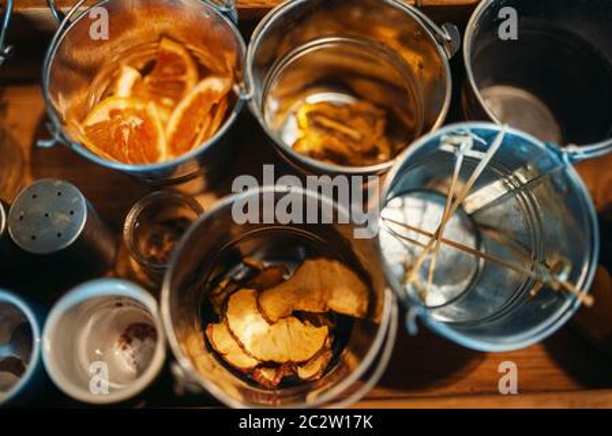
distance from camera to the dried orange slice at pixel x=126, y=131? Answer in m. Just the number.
0.550
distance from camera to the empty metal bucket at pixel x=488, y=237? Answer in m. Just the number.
0.578
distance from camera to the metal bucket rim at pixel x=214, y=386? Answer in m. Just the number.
0.465
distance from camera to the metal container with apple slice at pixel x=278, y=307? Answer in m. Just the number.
0.533
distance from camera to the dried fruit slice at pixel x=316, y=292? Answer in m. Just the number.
0.534
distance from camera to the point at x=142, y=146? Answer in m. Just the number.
0.548
